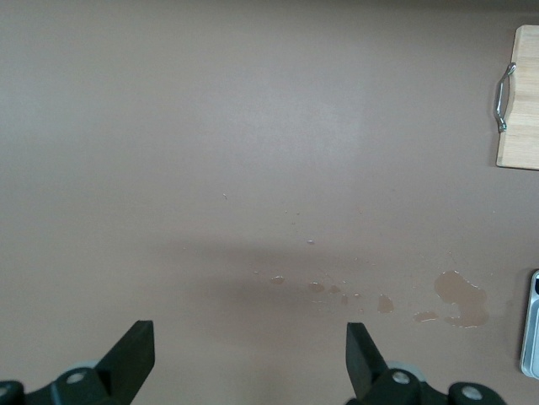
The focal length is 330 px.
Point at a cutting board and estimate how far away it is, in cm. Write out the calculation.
Position in the image: (519, 139)
Edges: (517, 29), (517, 167)
Size in pixels = 167 - 29 = 138 px
True size ≈ 23.5 cm
Depth = focal length * true size / size in pixels = 330 * 23.5 / 138 = 56.2 cm
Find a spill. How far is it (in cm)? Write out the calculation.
Position in the image: (453, 288)
Edges: (453, 271), (472, 327)
Size in pixels = sqrt((472 - 453)^2 + (327 - 271)^2) = 59 px
True size ≈ 11.4 cm
Depth = focal length * true size / size in pixels = 330 * 11.4 / 59 = 63.8 cm
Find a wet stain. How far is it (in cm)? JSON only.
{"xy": [422, 316], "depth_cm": 61.2}
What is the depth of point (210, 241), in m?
0.61
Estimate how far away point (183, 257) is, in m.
0.62
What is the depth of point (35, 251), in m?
0.63
